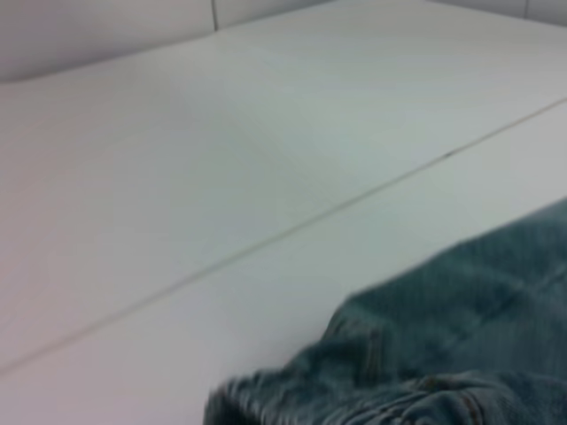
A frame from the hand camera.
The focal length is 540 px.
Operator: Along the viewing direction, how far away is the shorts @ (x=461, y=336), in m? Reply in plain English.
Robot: Relative to the camera, the shorts @ (x=461, y=336) sits at a depth of 0.328 metres.
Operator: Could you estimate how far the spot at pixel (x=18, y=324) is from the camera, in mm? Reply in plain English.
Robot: The z-distance from the camera to the spot at pixel (x=18, y=324) is 374 millimetres.
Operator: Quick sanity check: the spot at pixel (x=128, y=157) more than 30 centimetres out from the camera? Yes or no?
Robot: yes
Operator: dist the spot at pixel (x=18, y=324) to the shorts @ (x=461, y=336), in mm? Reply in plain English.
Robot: The distance of the spot at pixel (x=18, y=324) from the shorts @ (x=461, y=336) is about 292 millimetres.
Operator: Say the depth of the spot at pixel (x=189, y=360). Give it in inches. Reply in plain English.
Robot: The spot at pixel (x=189, y=360) is at a depth of 13.3 inches.
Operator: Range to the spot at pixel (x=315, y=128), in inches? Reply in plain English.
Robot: From where the picture was taken, the spot at pixel (x=315, y=128) is about 23.9 inches away.
